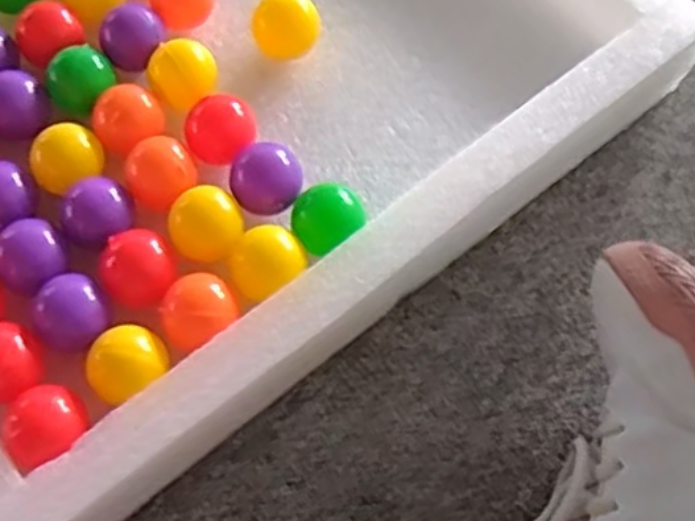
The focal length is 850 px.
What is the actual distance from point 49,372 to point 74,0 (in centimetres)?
21.3

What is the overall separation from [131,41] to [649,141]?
0.987ft

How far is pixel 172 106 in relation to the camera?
1.445 ft

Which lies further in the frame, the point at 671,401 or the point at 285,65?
the point at 285,65

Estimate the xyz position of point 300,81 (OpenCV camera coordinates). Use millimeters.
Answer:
(-27, -101, 475)

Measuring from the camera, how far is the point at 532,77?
47.0 cm

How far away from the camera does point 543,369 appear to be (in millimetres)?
447

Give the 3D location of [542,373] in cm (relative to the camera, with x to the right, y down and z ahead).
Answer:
(10.0, 5.8, 44.6)

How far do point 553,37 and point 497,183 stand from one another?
0.362 ft

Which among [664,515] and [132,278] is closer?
[664,515]

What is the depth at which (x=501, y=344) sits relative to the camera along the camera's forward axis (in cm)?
45.2

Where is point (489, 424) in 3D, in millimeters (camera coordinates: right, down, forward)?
(71, 82, 435)

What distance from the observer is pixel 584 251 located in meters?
0.473

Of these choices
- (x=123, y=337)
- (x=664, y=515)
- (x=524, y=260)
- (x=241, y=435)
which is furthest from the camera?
(x=524, y=260)

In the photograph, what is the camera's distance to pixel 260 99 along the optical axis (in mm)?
471

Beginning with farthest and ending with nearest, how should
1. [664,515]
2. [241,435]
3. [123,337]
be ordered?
[241,435] → [123,337] → [664,515]

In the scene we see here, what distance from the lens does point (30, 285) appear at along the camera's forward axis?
0.396m

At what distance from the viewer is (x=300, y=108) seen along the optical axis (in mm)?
468

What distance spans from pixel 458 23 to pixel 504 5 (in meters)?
0.027

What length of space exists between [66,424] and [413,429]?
16.9 centimetres

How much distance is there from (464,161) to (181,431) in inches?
7.38

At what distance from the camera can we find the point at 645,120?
509 mm

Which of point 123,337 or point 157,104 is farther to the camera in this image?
point 157,104
